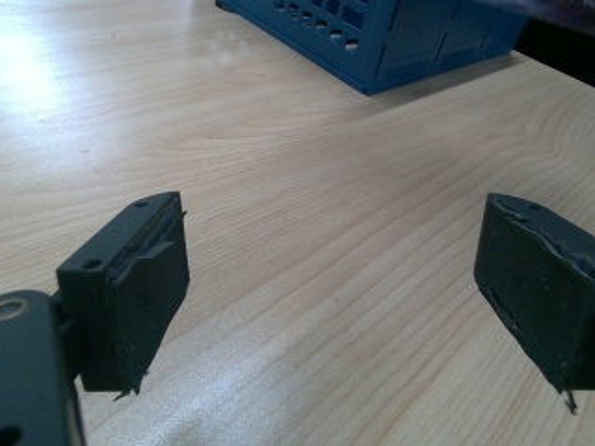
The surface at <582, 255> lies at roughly 7.2 cm from the camera.
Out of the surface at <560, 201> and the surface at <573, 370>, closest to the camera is the surface at <573, 370>.
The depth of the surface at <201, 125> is 25.1 cm.
